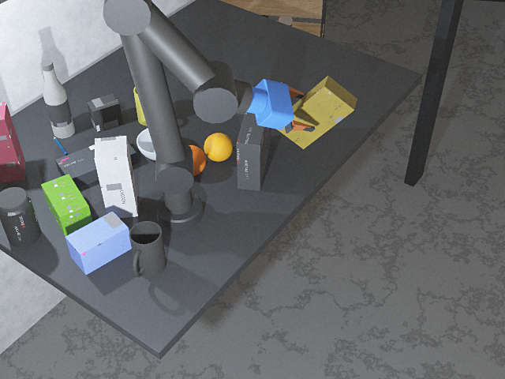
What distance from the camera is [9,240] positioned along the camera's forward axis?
1585 mm

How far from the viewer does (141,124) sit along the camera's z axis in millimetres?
1925

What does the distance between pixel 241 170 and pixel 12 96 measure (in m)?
0.767

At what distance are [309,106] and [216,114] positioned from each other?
0.771ft

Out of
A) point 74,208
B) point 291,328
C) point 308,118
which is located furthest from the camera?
point 291,328

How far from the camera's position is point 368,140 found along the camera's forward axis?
325.7cm

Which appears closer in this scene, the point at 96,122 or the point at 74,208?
the point at 74,208

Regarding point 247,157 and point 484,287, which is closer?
point 247,157

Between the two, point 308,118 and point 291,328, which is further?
point 291,328

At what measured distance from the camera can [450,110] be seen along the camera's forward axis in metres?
3.419

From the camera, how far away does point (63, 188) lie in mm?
1637

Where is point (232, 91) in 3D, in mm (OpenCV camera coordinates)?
(-39, -189, 1299)

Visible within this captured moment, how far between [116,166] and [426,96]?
5.125ft

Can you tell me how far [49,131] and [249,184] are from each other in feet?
2.040

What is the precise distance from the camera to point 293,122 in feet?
4.647

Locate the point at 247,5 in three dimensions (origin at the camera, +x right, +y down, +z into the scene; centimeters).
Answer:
(-2.2, -79.5, 289.7)

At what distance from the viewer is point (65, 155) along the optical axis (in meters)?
1.827

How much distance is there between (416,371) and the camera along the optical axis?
7.714 ft

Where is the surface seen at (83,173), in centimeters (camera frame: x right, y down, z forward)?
(-43.6, -4.2, 172.0)

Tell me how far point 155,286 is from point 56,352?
109.4 centimetres

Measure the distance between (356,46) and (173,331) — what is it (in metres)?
2.786

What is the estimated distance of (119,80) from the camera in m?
2.084

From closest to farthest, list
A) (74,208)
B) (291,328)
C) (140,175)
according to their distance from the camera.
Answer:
(74,208) → (140,175) → (291,328)
